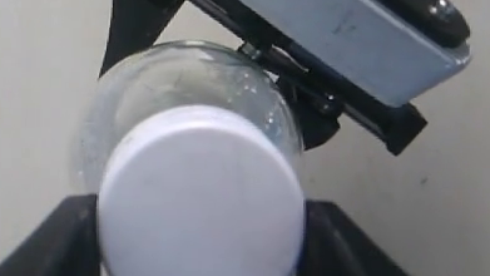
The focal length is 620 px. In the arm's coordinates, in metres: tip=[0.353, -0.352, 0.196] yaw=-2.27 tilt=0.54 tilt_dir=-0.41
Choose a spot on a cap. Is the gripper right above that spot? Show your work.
Cap: pixel (202, 218)
Where the gripper would land: (269, 200)
Error right in the picture ≈ 0.000 m
Error up in the picture ≈ 0.006 m, ignoring height (the point only appears below the landing spot because of the viewpoint)
Picture right, in the arm's axes = (cos(yaw), sin(yaw)) = (cos(-2.27), sin(-2.27)) = (-0.644, -0.765)
Picture up, in the arm's axes = (-sin(yaw), cos(yaw)) = (0.765, -0.644)
Move = error right * picture right + error up * picture up = 0.000 * (-0.644, -0.765) + 0.006 * (0.765, -0.644) = (0.005, -0.004) m
Target = tip + move = (0.353, -0.352) + (0.005, -0.004) = (0.358, -0.356) m
Distance to move = sqrt(0.005^2 + (-0.004)^2) = 0.006 m
Lined up (within 0.02 m)? 0.006 < 0.02, so yes
